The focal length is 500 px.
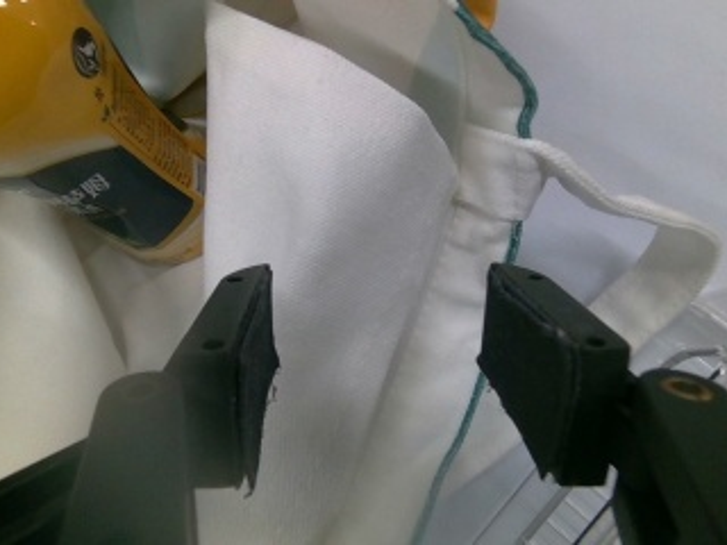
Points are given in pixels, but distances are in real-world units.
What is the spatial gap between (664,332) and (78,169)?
0.700 feet

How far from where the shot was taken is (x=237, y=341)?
7.1cm

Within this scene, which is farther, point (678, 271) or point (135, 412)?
point (678, 271)

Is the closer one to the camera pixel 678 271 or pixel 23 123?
pixel 23 123

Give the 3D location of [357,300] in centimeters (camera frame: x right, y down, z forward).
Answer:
(-0.2, 0.7, 12.6)

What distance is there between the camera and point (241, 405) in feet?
0.231

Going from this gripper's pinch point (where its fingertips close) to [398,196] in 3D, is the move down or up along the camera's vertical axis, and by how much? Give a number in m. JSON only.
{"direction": "up", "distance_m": 0.025}

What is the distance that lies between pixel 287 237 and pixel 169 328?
111 mm

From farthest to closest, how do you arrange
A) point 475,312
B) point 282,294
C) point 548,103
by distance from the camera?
1. point 548,103
2. point 475,312
3. point 282,294

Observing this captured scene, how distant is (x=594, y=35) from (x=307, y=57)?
0.173 metres

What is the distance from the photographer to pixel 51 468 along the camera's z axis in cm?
5.9

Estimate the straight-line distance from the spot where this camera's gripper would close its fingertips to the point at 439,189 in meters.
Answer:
0.040

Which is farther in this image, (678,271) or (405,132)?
(678,271)

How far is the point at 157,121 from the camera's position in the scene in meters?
0.159

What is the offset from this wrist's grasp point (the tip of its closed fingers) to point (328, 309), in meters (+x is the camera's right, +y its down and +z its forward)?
(-0.011, 0.002, 0.004)

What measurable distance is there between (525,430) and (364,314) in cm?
5.5

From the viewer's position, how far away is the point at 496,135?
0.437ft

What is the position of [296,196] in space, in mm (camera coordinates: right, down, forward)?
(-16, -18, 114)

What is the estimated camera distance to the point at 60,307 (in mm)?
176

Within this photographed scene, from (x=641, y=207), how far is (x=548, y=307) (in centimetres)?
8.5

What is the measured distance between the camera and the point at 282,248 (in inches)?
4.26

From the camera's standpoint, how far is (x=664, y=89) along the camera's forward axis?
21.9cm

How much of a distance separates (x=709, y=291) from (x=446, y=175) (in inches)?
5.33

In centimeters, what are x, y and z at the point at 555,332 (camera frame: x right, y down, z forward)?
(2.9, 0.9, 7.6)

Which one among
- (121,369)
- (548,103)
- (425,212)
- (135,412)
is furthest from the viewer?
(548,103)

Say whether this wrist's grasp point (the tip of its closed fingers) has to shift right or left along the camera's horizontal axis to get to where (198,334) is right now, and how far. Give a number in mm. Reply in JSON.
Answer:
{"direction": "left", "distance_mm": 27}

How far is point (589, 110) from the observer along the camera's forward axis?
220mm
